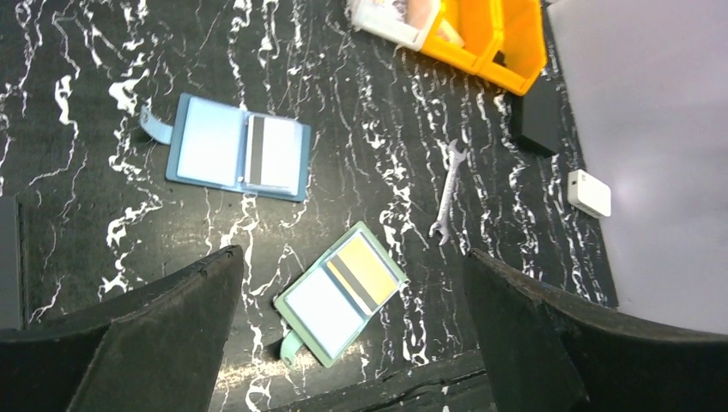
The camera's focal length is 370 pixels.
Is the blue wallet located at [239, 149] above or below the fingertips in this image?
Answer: above
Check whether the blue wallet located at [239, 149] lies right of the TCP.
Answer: no
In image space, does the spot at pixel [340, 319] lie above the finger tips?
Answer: no
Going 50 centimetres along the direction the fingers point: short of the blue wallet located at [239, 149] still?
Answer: no
